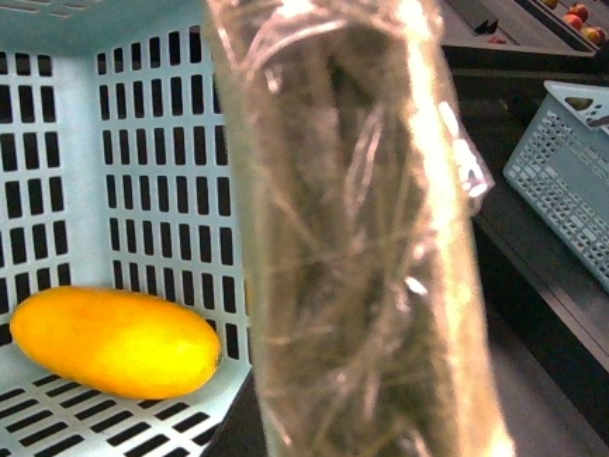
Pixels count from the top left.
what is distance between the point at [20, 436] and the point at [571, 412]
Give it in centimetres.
71.2 centimeters

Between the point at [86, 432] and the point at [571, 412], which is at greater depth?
The point at [571, 412]

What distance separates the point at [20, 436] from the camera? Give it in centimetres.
27.9 centimeters

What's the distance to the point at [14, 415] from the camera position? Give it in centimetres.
29.4 centimeters

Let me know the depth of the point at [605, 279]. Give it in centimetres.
106.2 centimeters

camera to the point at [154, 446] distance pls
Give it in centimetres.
27.9 centimeters

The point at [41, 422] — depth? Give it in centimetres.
28.9 centimeters

